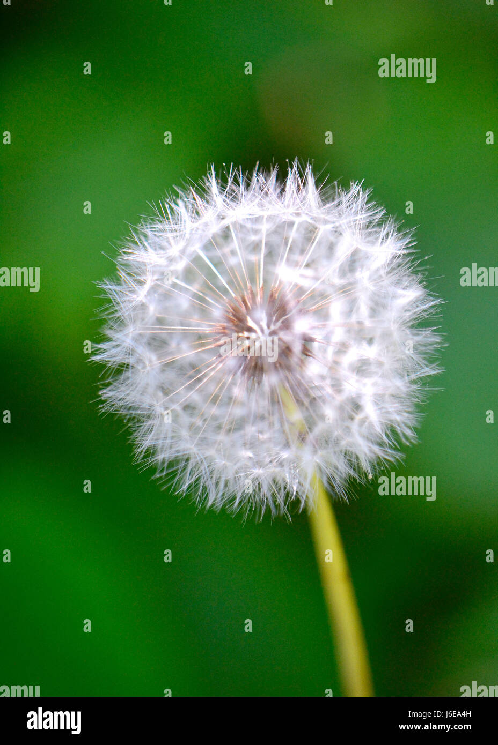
Planning a pinch grasp on the curved stem at column 333, row 574: how wide is it, in millimetres? Leave out the unit.
=> 4
What's the range from the camera to the curved stem at column 333, row 574, in millimetres? Leave out the unit.
=> 84
Looking at the dandelion puff at column 267, row 340, how wide is it, in millimetres? Leave out the unit.
=> 42
What is the distance between the camera and the dandelion puff at column 267, row 340, in millimetres? Leave out the unit.
=> 68
